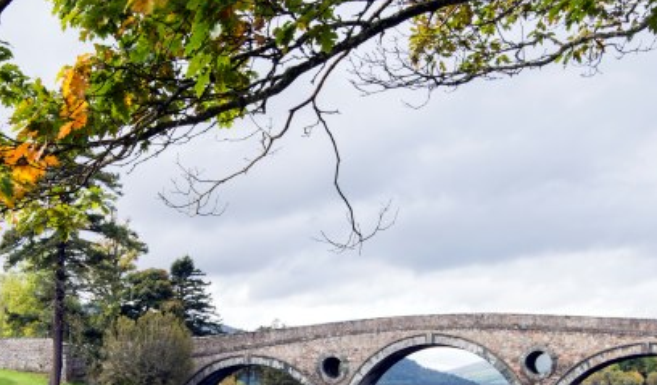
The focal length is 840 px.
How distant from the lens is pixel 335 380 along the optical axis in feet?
152

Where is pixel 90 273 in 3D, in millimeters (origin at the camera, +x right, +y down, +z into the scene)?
(-12601, 4197, 43114)

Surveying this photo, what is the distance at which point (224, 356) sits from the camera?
46951 millimetres

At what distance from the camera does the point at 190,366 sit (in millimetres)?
45507

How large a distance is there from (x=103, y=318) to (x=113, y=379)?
535 cm

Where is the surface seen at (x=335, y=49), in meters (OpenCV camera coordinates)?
(0.01, -0.63, 3.98)

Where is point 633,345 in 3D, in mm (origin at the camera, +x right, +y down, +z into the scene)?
(13506, 7099, 40541)

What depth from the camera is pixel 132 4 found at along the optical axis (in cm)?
329

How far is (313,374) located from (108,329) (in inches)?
468

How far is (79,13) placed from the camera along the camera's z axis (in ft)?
14.8

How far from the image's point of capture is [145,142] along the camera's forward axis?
436 cm

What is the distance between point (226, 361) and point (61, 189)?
4397 centimetres

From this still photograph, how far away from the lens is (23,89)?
4.72 m

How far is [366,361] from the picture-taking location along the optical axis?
45432 millimetres

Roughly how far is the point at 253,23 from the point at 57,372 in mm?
39700

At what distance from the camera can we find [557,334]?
41869mm

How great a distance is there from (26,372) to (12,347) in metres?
2.85
